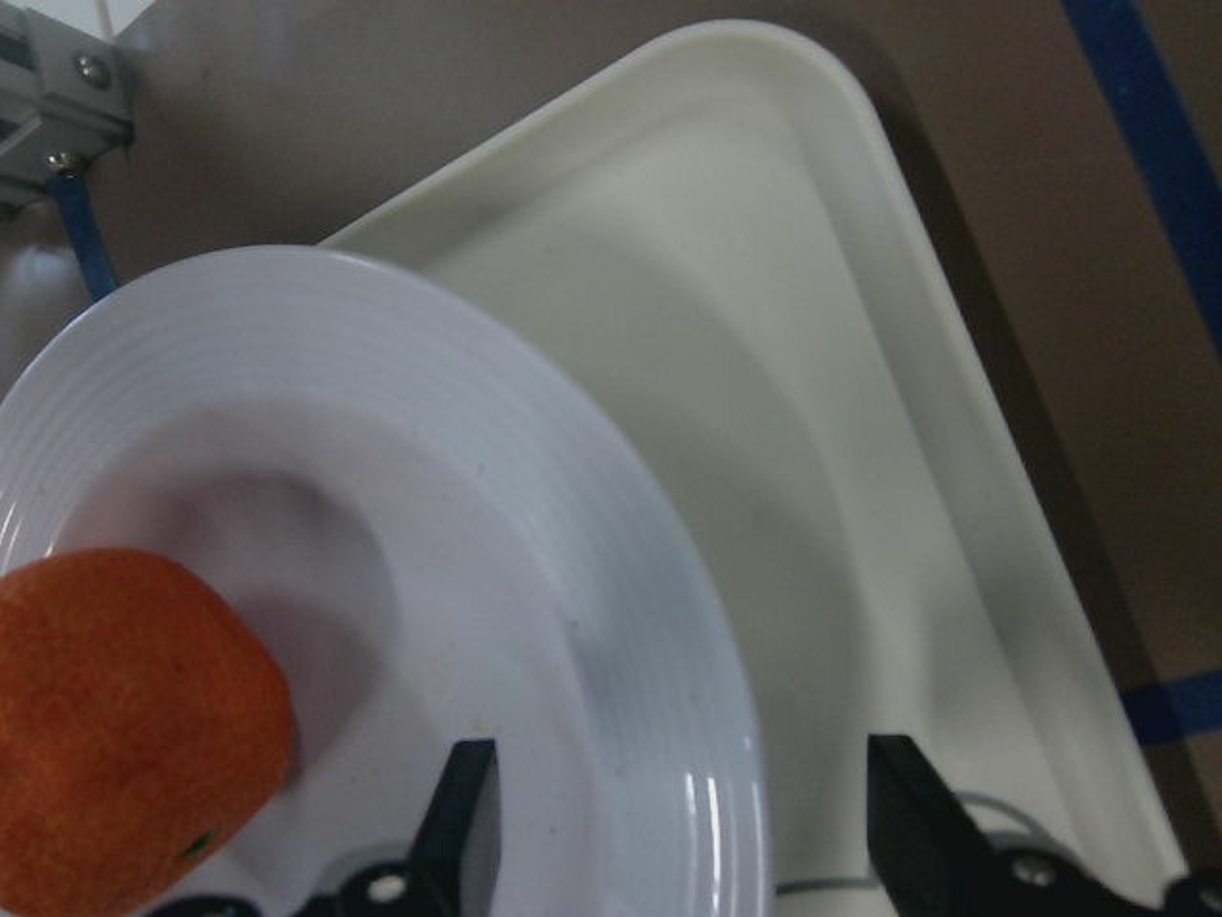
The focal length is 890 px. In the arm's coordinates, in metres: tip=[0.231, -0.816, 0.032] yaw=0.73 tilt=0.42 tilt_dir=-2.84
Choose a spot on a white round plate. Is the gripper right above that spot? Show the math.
White round plate: pixel (455, 558)
Where the gripper would land: (692, 767)
Gap right in the image ≈ -0.058 m
Gap up in the image ≈ 0.039 m
Image right, in the arm's axes = (cos(yaw), sin(yaw)) = (cos(0.73), sin(0.73)) = (0.745, 0.667)
Image up, in the arm's axes = (-sin(yaw), cos(yaw)) = (-0.667, 0.745)
Move = gap right · image right + gap up · image up = -0.058 · (0.745, 0.667) + 0.039 · (-0.667, 0.745) = (-0.069, -0.010) m
New position = tip + move = (0.231, -0.816) + (-0.069, -0.010) = (0.162, -0.826) m
Distance to move = √((-0.069)² + (-0.010)²) = 0.070 m
Lined up (within 0.02 m)? 0.070 ≥ 0.02, so no
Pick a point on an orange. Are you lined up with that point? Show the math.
Orange: pixel (146, 715)
Where the gripper would land: (692, 767)
Gap right in the image ≈ -0.110 m
Gap up in the image ≈ 0.008 m
Image right, in the arm's axes = (cos(yaw), sin(yaw)) = (cos(0.73), sin(0.73)) = (0.745, 0.667)
Image up, in the arm's axes = (-sin(yaw), cos(yaw)) = (-0.667, 0.745)
Move = gap right · image right + gap up · image up = -0.110 · (0.745, 0.667) + 0.008 · (-0.667, 0.745) = (-0.087, -0.067) m
New position = tip + move = (0.231, -0.816) + (-0.087, -0.067) = (0.144, -0.883) m
Distance to move = √((-0.087)² + (-0.067)²) = 0.110 m
Lined up (within 0.02 m)? 0.110 ≥ 0.02, so no
